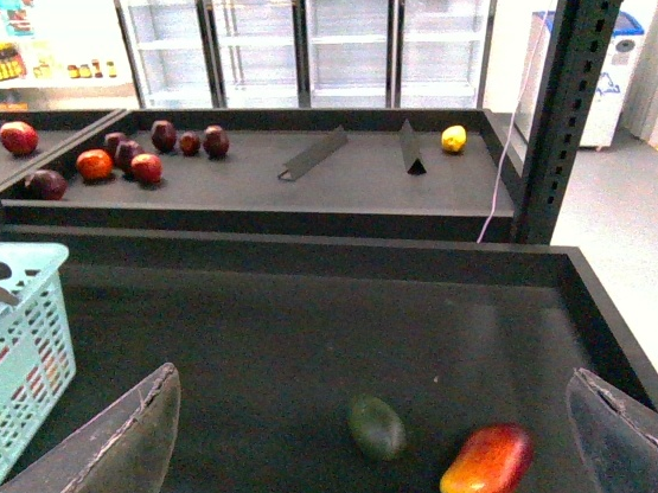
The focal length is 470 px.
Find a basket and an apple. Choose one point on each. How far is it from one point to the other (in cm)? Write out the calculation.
Basket: at (14, 352), depth ≈ 49.9 cm
Apple: at (19, 136), depth ≈ 142.6 cm
Difference in the image plane ≈ 80.3 cm
Depth difference = 142.6 − 49.9 = 92.7 cm
Total distance = √(difference in the image plane² + depth difference²) = √(80.3² + 92.7²) = 122.6 cm
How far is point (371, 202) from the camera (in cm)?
108.5
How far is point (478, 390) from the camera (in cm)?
61.5
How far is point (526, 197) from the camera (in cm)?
78.4
